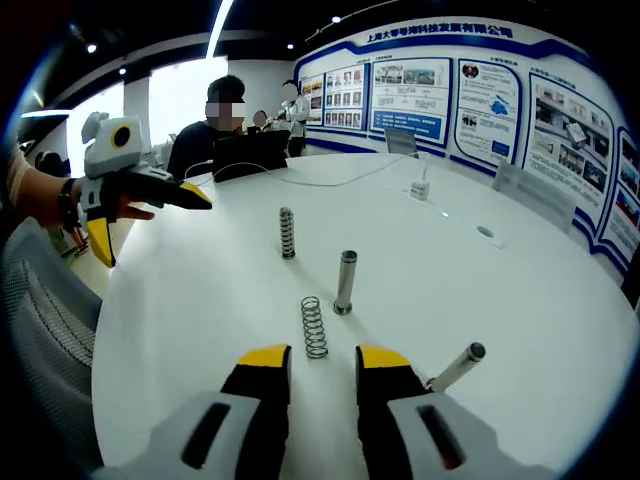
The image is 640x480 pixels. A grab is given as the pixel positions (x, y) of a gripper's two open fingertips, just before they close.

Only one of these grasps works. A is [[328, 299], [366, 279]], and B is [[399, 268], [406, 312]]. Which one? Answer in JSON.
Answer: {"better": "A", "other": "misses"}

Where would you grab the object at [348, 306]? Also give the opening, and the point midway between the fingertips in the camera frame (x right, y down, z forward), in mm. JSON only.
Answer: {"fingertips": [[328, 281], [362, 291]], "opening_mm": 28, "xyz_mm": [17, 30, 162]}

